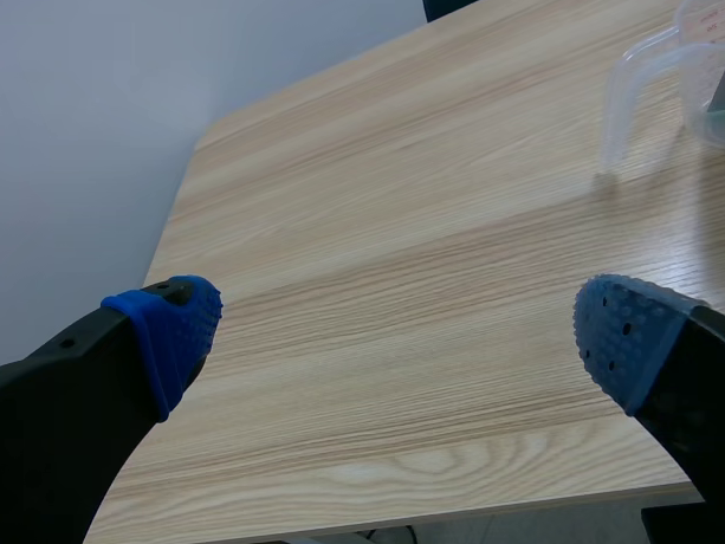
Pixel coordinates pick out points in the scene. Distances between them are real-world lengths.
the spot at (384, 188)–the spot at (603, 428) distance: 27.2 cm
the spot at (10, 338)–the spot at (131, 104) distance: 34.3 cm
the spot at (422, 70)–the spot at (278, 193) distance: 22.0 cm
